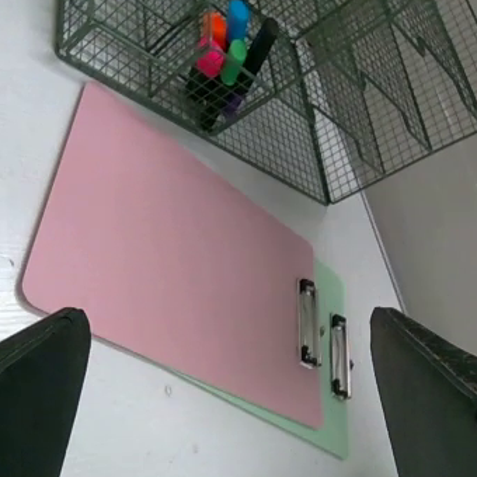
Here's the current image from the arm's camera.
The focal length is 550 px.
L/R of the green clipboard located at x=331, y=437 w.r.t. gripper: Right
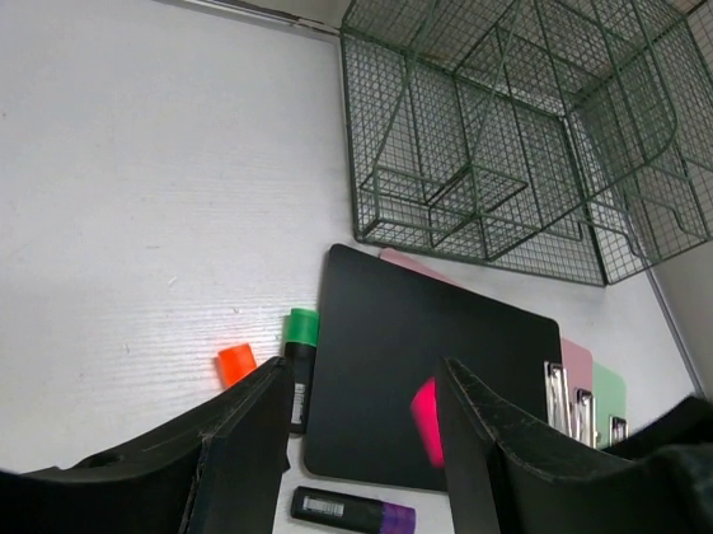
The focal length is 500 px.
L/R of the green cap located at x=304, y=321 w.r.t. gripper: Left
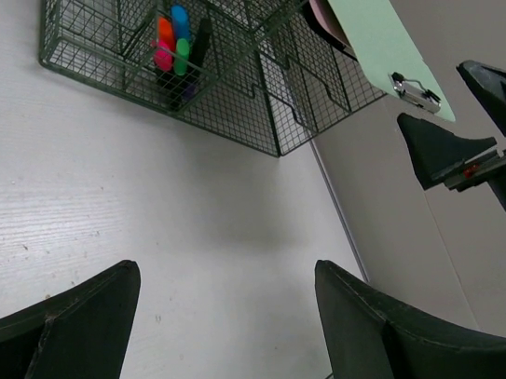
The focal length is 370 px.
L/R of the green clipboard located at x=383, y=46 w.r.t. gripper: Right
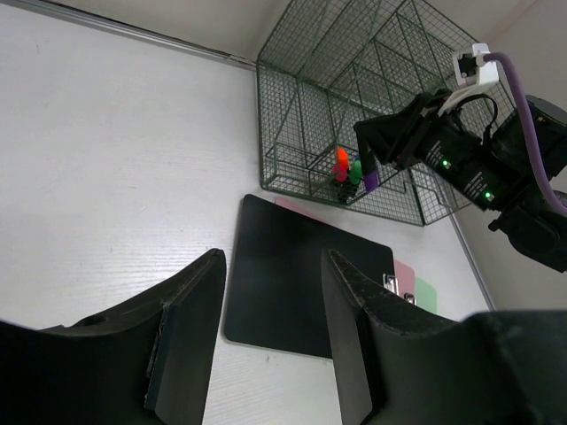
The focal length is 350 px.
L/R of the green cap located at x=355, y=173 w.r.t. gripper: Right
